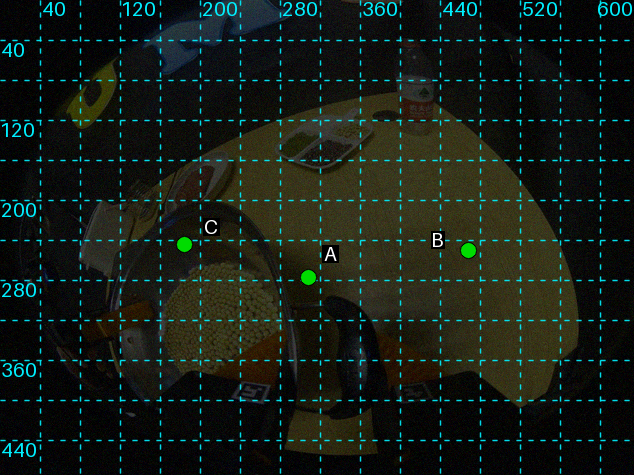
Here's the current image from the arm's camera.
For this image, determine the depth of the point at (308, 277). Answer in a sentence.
It's roughly 247 millimeters from the lens.
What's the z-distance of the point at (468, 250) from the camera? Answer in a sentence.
That's 194 millimeters.
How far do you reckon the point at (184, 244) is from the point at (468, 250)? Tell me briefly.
Roughly 322 millimeters in a straight line.
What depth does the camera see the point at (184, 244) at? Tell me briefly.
Somewhere near 207 millimeters.
